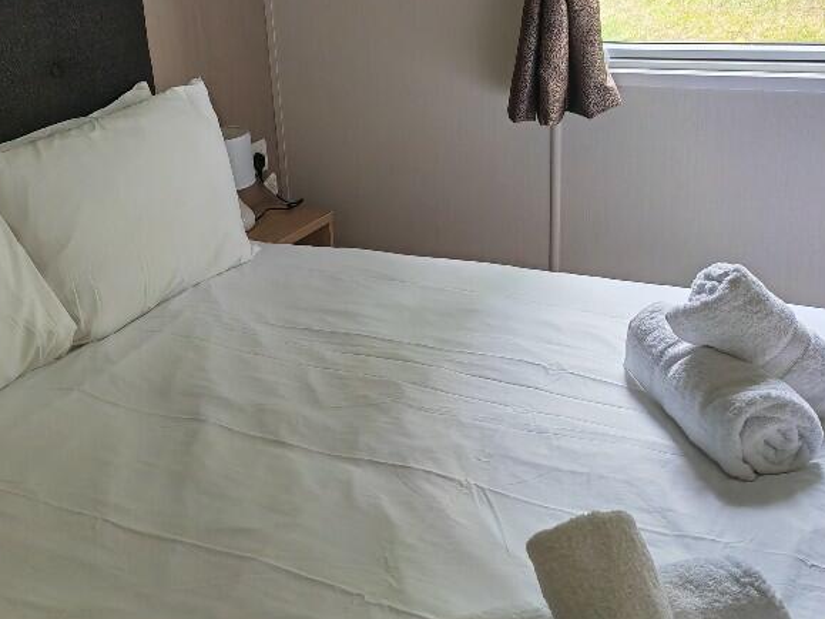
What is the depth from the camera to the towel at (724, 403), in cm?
171.0
